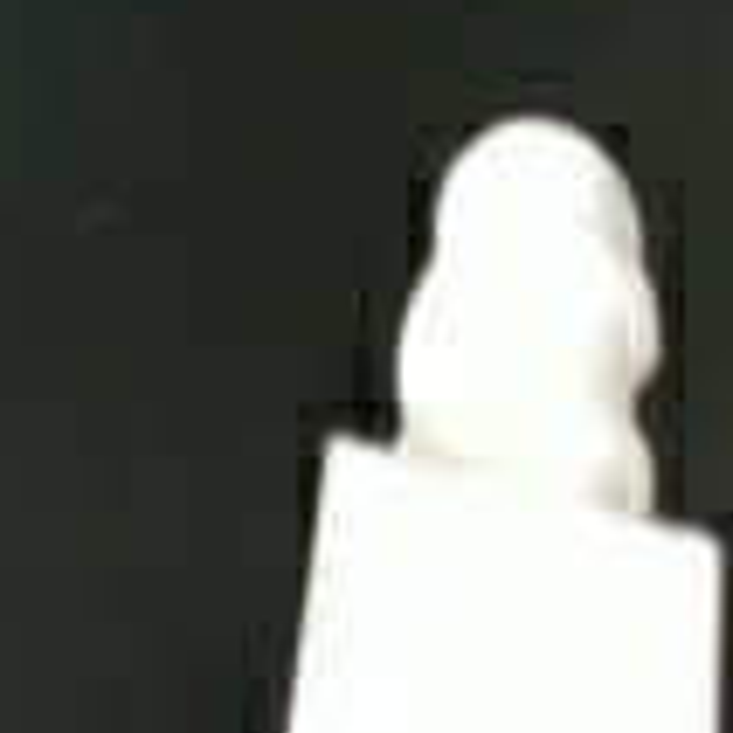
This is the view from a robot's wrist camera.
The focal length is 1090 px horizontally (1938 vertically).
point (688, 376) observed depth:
4.8 inches
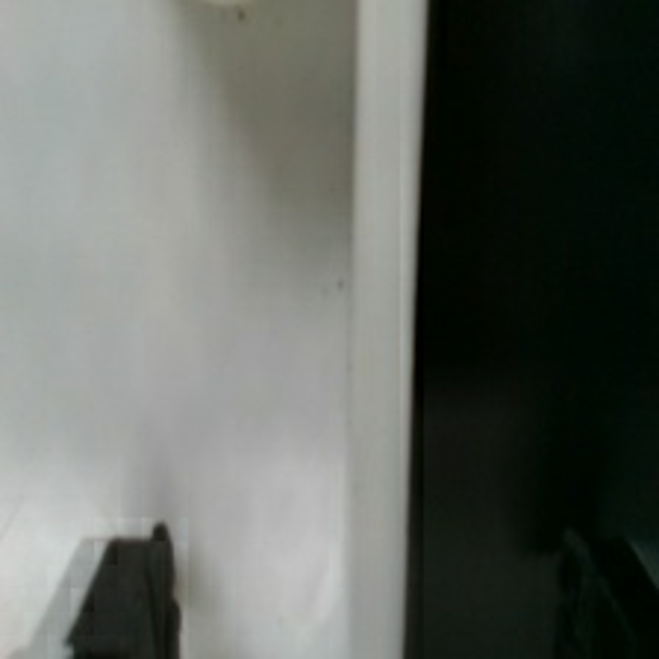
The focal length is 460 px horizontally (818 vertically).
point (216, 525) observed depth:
3.7 inches
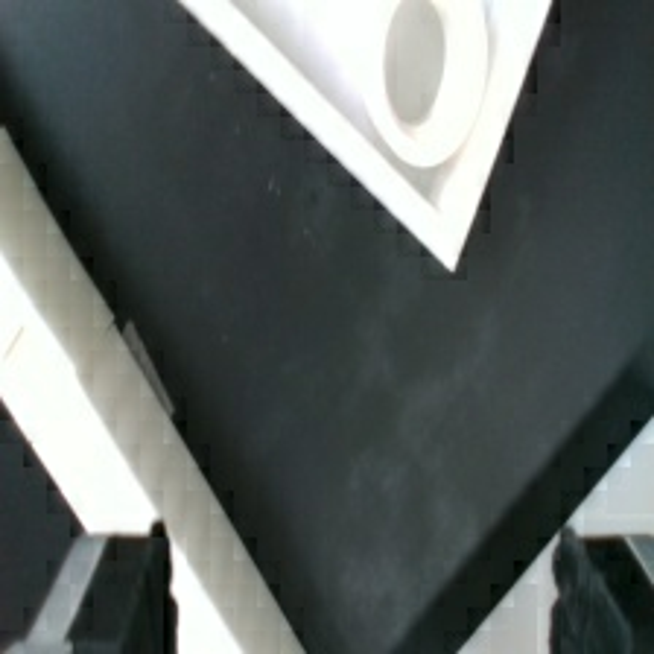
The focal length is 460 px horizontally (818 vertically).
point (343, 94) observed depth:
5.9 inches
